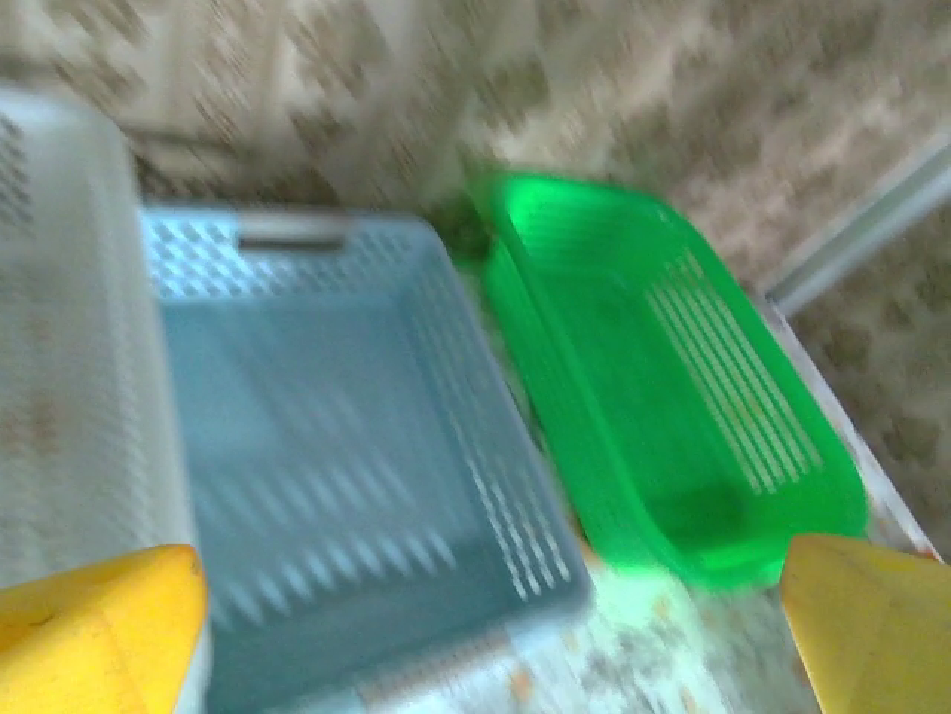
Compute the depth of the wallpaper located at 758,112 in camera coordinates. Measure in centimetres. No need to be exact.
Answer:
56cm
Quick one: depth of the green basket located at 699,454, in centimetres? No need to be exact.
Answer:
55cm
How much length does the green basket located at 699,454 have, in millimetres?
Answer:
371mm
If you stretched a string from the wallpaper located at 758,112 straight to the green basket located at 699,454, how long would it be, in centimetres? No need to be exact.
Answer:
34cm
